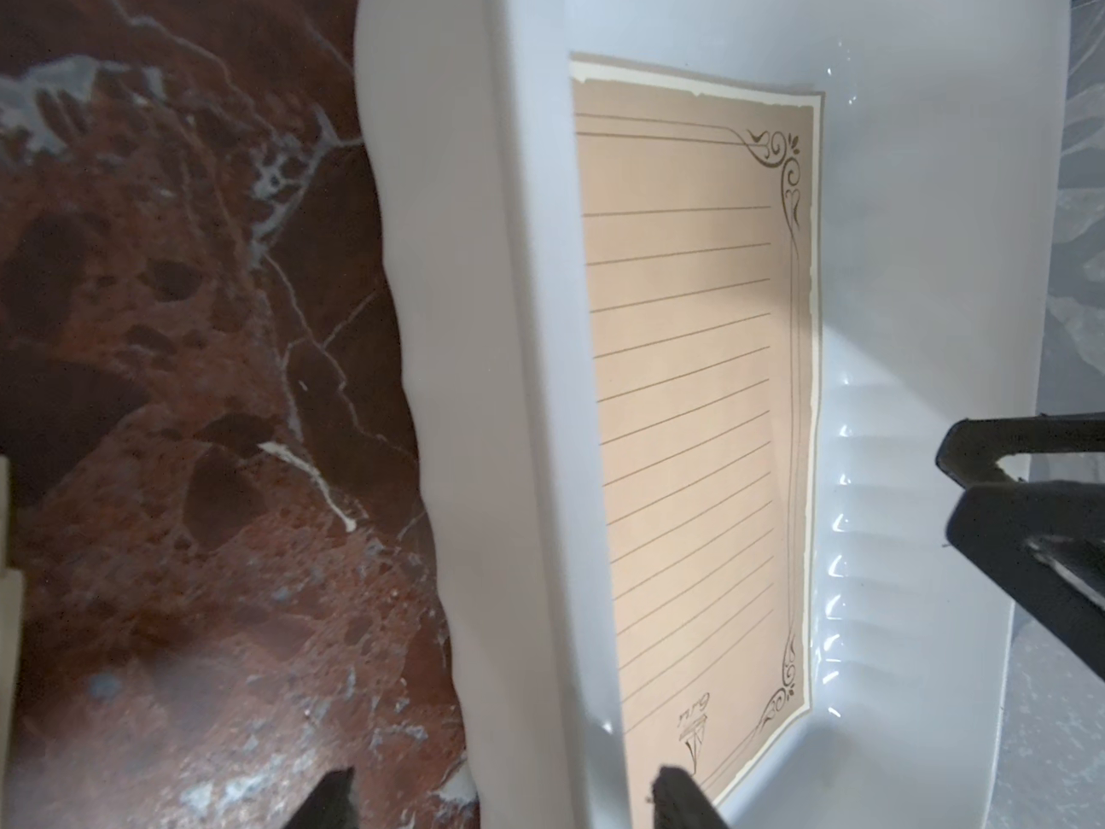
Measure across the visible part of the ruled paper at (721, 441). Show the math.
Physical span ~ 24.7 cm
Edges: (695, 82), (745, 768)
Apparent span = sqrt((745 - 695)**2 + (768 - 82)**2) = 688 px
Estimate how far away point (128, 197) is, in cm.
9.7
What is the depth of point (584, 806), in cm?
8.0
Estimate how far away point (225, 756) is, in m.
0.118
